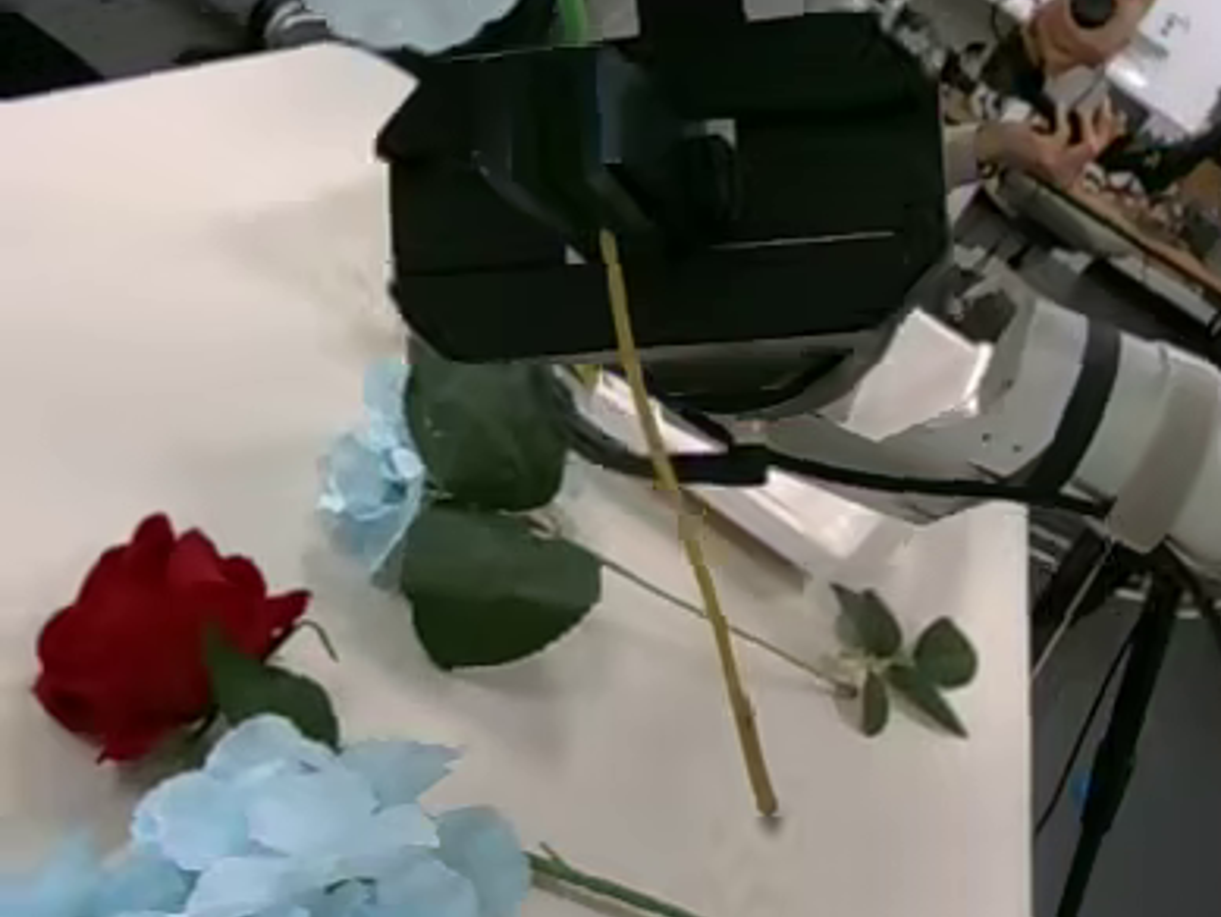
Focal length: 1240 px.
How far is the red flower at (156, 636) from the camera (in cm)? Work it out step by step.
Real size ≈ 5.7 cm
Edge pixels: (86, 575), (209, 683)
Apparent size = √((209 - 86)² + (683 - 575)²) = 164 px
Depth = focal length × real size / apparent size = 1240 × 5.7 / 164 = 43.1 cm
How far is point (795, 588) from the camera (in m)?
0.75
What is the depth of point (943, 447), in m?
0.40
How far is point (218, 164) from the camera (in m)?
0.80
